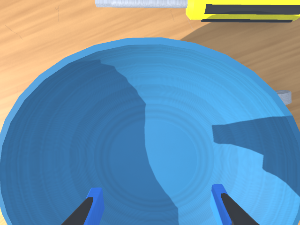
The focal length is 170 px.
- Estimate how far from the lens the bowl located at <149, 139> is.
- 139 mm.
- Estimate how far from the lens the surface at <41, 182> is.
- 126 mm.
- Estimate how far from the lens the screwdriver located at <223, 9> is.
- 99 mm.
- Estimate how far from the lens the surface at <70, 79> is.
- 99 mm.
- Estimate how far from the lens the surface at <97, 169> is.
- 147 mm.
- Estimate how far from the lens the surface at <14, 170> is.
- 110 mm.
